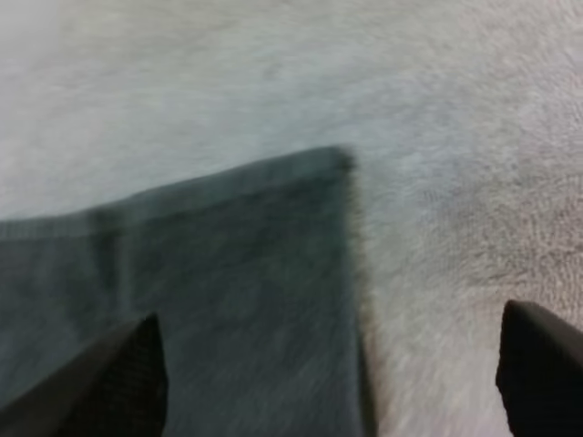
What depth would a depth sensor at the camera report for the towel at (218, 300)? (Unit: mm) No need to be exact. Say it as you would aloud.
two hundred eighty-eight millimetres
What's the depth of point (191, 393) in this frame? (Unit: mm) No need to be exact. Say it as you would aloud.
two hundred eighty-six millimetres
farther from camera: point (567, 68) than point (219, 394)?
nope
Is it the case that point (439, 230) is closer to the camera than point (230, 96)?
yep
